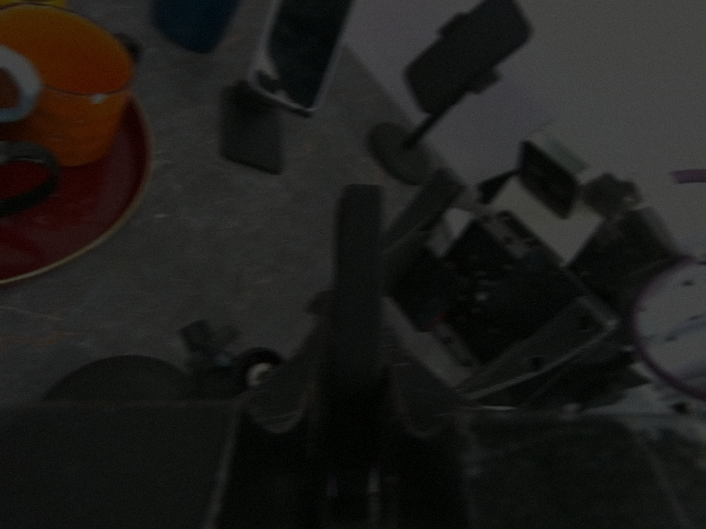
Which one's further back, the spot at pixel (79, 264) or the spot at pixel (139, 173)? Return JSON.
{"value": "spot at pixel (139, 173)"}

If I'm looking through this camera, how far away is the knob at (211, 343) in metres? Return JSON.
{"value_m": 0.194}

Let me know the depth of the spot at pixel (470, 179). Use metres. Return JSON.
{"value_m": 0.779}

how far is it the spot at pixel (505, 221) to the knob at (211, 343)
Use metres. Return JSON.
{"value_m": 0.184}

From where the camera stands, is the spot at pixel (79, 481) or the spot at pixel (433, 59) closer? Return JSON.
{"value": "spot at pixel (79, 481)"}

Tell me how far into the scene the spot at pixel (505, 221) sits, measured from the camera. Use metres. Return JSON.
{"value_m": 0.271}

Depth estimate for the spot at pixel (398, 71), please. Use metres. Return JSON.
{"value_m": 0.780}

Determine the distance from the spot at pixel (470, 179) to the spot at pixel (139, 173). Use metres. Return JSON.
{"value_m": 0.561}

